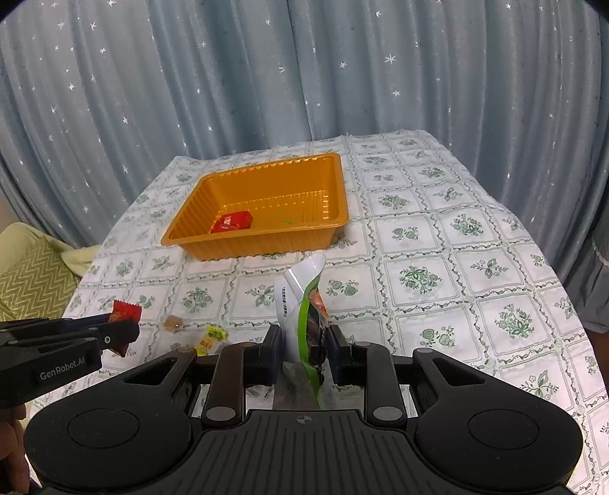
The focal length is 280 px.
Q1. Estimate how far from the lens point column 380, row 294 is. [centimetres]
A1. 33.5

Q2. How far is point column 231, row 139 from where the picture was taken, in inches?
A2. 32.1

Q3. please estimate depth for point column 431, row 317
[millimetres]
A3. 296

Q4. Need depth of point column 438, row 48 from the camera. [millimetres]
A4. 577

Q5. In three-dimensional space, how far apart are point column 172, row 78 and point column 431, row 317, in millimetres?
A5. 876

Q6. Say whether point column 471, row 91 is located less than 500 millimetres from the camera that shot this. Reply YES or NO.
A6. NO

